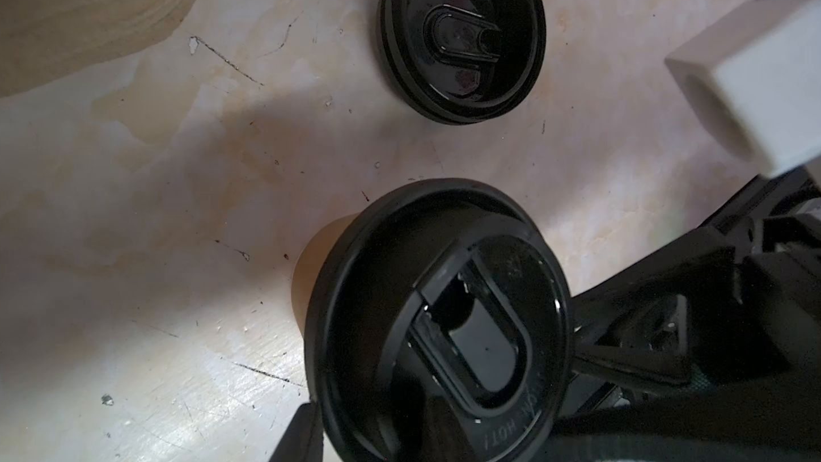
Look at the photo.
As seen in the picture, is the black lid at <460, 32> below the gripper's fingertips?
No.
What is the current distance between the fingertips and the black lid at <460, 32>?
About 18.3 centimetres straight-line.
